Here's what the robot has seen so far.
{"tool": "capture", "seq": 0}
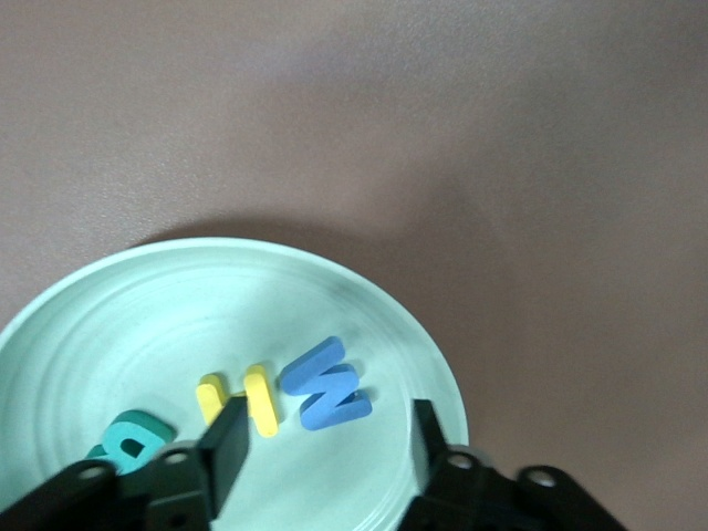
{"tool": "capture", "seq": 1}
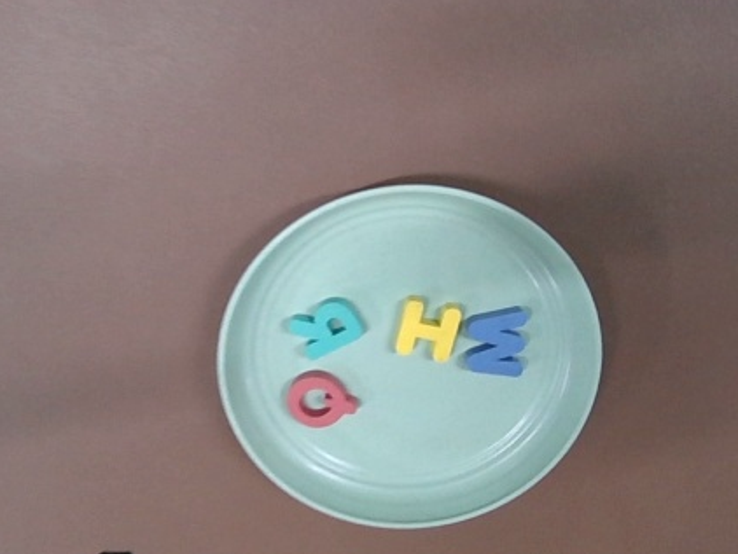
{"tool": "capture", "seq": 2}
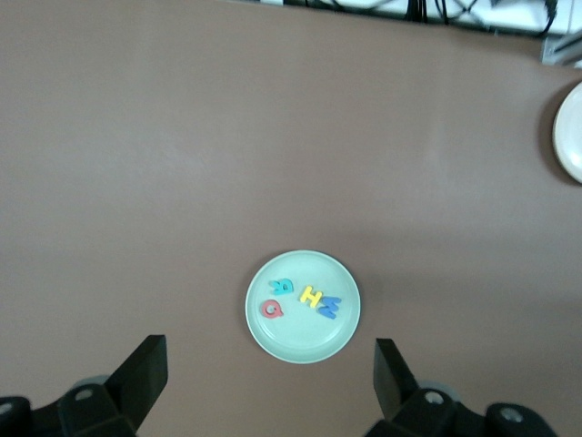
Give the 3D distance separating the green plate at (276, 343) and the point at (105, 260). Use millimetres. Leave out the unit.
331
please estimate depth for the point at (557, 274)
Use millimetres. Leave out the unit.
663
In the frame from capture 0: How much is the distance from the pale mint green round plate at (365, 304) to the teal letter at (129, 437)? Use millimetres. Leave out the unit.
118
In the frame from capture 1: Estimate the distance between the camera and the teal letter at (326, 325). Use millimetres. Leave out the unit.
358
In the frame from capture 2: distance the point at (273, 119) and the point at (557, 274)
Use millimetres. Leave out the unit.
606
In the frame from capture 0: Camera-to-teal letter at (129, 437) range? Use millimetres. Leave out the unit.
183
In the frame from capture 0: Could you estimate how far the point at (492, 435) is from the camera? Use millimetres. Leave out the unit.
217
